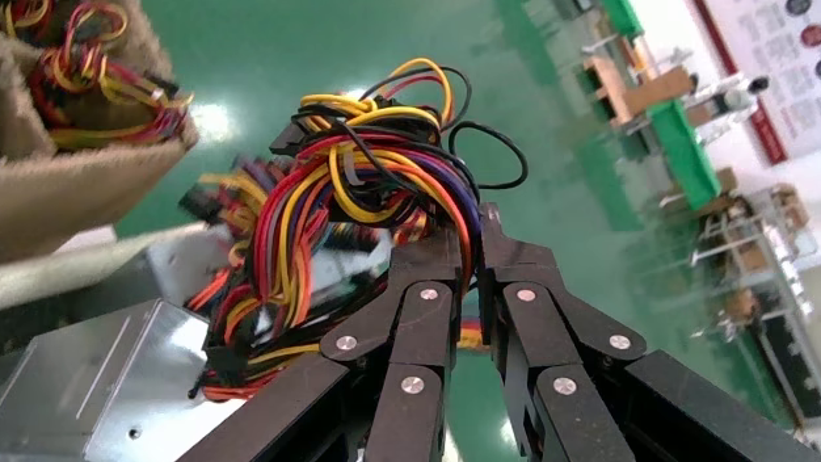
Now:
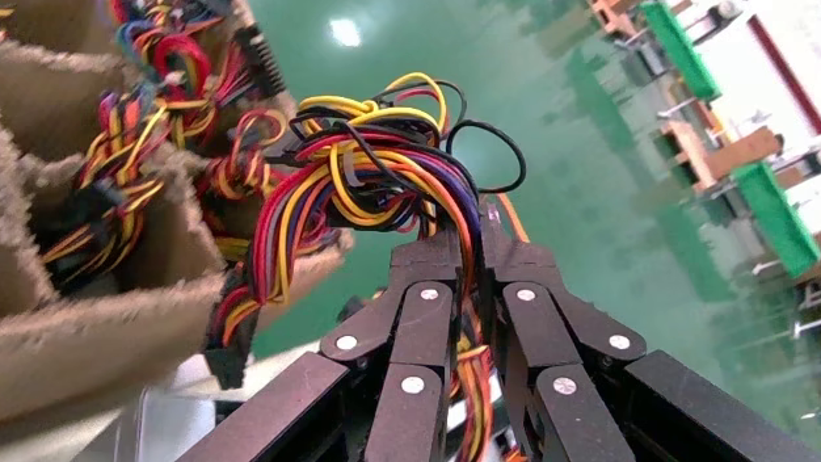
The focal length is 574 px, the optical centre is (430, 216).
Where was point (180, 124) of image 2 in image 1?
[9, 12]
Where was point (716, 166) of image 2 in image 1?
[633, 102]
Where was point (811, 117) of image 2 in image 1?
[723, 58]
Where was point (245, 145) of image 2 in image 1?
[82, 38]
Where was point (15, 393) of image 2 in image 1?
out of view
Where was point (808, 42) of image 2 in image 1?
out of view
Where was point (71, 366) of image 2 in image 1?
out of view
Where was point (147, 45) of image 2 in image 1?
out of view
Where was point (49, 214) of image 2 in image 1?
out of view
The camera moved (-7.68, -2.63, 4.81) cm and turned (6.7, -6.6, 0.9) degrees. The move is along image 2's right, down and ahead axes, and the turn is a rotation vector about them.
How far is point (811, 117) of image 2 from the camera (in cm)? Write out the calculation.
Same point in image 1: (723, 58)
Lens distortion: small
Corrected for the turn = (723, 58) rotated by (-6.7, 6.6, -0.9) degrees = (800, 115)
Disparity in x = 800 - 811 = -11 px
Pixels from centre = 800 - 430 = 370 px
Depth = (focal length * move right - pixels from centre * move ahead) / disparity = (574 * (-7.68) - 370 * 4.81) / (-11) = (-4408.32 - 1779.7) / (-11) = -6188.02 / (-11) = 562.5 cm
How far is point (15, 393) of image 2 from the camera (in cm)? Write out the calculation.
Same point in image 1: out of view, so can't triangulate
Estimated depth ~ 30.6 cm
